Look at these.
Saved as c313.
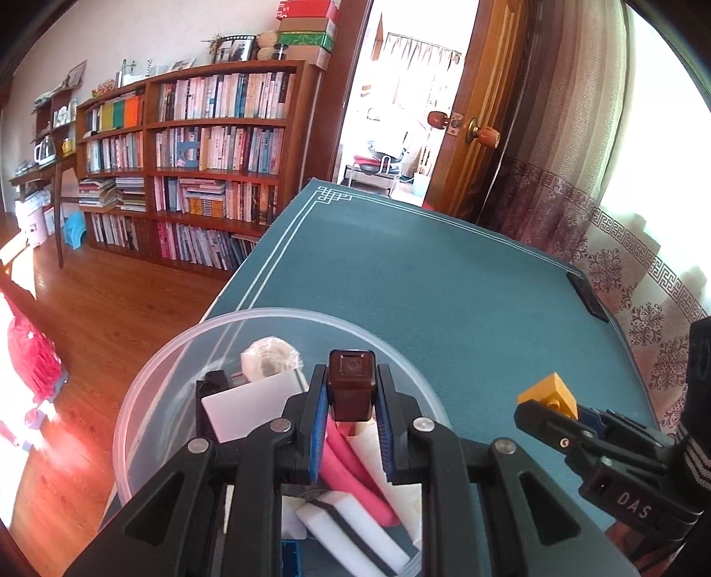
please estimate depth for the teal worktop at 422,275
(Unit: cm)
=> 36.7
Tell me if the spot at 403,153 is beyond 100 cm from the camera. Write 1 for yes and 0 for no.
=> 1
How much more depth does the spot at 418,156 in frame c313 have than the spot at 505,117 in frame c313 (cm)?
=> 287.4
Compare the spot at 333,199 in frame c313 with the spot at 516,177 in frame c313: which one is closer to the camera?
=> spot at 333,199 in frame c313
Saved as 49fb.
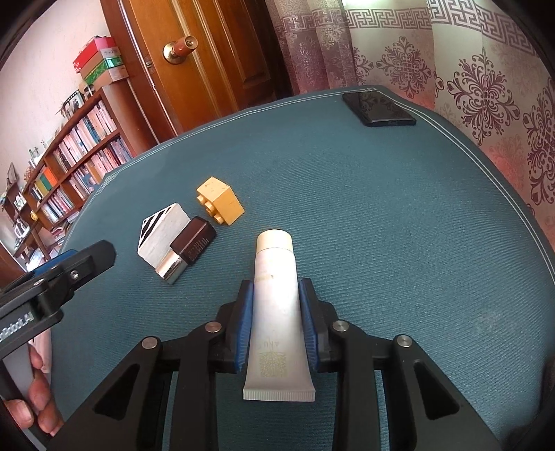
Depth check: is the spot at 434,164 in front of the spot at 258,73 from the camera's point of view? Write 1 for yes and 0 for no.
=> 1
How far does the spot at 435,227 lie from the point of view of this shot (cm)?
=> 12.3
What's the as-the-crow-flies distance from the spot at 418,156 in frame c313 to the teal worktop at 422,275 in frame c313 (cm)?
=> 399.9
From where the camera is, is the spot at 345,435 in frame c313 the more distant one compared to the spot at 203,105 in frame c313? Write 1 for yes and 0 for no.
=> 0
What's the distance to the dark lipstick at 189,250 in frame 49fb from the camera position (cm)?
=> 15.8
